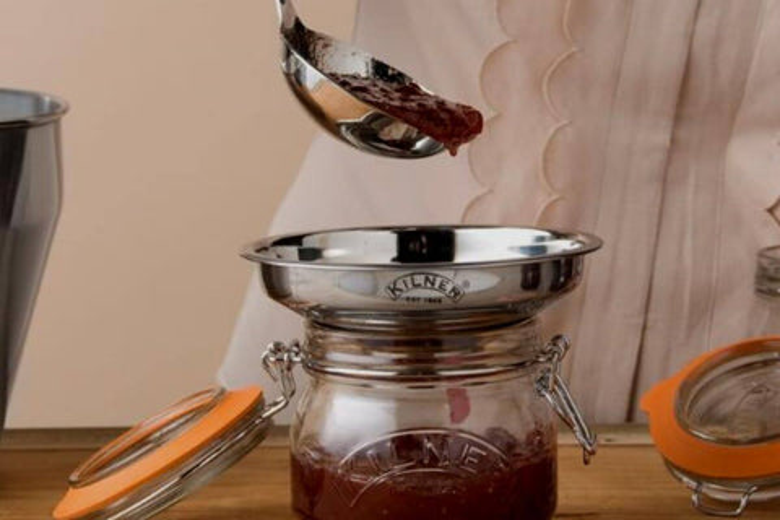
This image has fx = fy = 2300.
How far does the jam on ladle at (418, 109) lie from the point of view of this shot? 97.0 centimeters.
How big is the funnel rim at (559, 234) along its longest side? 14.0 centimeters.
